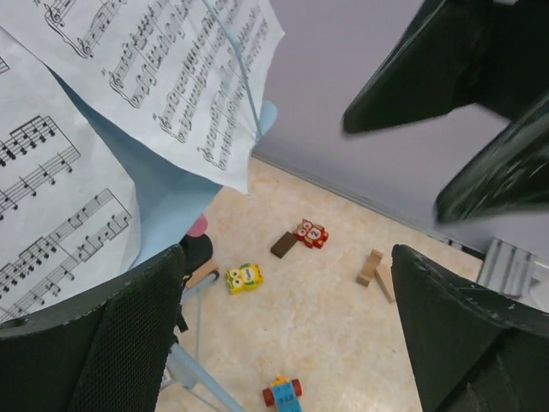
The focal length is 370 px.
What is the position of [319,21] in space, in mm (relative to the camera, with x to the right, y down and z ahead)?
(87, -358, 712)

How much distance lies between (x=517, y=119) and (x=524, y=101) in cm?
6.1

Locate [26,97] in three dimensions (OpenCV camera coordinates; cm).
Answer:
(-12.4, -5.4, 18.7)

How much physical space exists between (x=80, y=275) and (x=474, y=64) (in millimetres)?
247

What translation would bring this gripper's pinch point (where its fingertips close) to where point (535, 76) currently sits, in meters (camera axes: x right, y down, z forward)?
(0.105, -0.074, 0.002)

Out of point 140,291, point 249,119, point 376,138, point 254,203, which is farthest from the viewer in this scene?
point 254,203

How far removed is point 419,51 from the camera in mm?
158

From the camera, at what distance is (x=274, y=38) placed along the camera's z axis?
379mm

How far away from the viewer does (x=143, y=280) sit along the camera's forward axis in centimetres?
10.8

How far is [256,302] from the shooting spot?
73.1cm

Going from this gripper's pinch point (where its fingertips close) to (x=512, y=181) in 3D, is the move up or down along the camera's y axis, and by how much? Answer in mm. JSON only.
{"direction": "up", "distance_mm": 27}

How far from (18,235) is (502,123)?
71.1 centimetres

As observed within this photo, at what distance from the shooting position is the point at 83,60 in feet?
0.686

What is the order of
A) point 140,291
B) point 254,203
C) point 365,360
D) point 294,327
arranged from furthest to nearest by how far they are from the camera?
point 254,203 > point 294,327 > point 365,360 > point 140,291

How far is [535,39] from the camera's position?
148 millimetres

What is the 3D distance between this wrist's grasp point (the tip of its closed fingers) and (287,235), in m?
0.676

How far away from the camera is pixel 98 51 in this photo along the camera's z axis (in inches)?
8.51

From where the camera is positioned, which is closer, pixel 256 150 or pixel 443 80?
pixel 443 80

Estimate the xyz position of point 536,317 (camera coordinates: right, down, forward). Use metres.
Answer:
(0.056, 0.024, 0.076)

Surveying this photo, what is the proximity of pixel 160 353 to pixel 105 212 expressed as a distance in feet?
0.449

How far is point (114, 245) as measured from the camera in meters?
0.241

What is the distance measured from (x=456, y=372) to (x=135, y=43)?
0.812 feet

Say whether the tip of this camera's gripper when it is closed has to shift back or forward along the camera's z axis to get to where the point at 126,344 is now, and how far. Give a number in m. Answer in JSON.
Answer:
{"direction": "back", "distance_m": 0.053}

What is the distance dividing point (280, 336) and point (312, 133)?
19.12 inches

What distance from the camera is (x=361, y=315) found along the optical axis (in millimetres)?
704

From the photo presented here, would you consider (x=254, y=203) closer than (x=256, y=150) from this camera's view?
Yes

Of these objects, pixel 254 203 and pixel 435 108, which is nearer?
pixel 435 108
